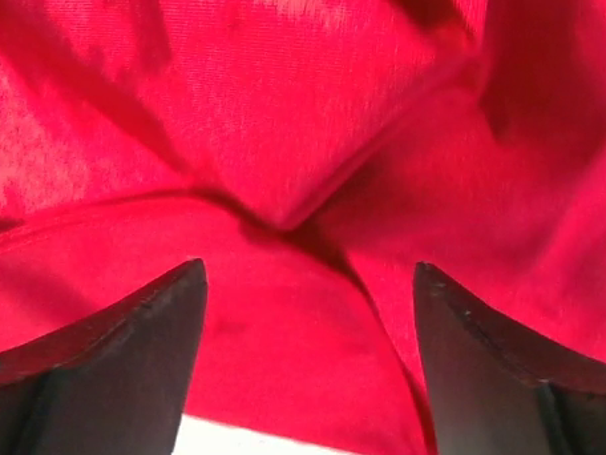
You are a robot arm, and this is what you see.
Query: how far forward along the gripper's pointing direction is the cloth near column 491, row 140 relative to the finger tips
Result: Around 0.051 meters forward.
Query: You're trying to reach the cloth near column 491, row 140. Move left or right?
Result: Right, I think.
